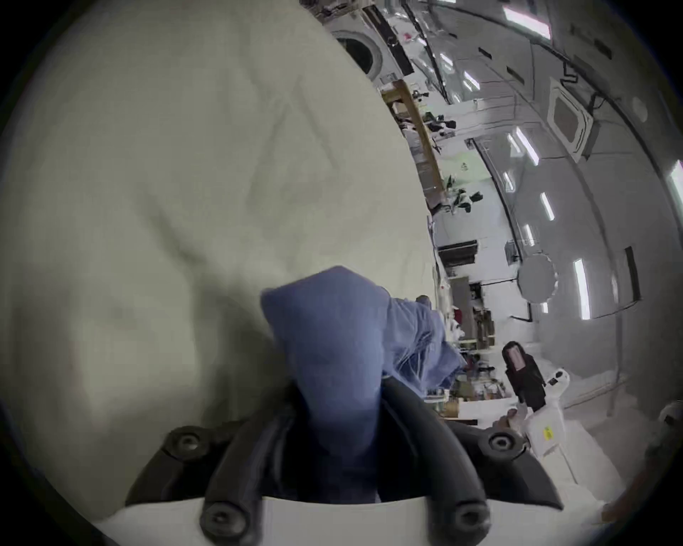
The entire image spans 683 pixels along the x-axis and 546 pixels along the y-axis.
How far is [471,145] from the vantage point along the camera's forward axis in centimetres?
500.2

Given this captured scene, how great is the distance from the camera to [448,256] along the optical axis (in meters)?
5.91

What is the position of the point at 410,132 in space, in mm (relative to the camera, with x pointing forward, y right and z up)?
(3534, 1489, 3067)

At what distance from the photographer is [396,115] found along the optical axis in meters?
4.75

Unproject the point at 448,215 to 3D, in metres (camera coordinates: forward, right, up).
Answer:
(4.124, 2.442, 1.322)

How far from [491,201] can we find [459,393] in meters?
4.57

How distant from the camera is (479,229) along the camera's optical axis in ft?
13.38

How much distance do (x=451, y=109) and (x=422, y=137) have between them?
5583mm

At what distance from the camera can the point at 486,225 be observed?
13.249 feet

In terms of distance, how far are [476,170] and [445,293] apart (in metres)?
5.18

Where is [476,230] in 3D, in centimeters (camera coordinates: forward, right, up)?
(409.6, 320.6, 102.9)

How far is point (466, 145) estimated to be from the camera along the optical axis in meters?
4.99

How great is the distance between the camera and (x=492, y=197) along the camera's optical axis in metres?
4.10

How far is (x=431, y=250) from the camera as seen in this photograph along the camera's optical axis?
0.73 meters

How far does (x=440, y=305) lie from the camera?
0.68 m
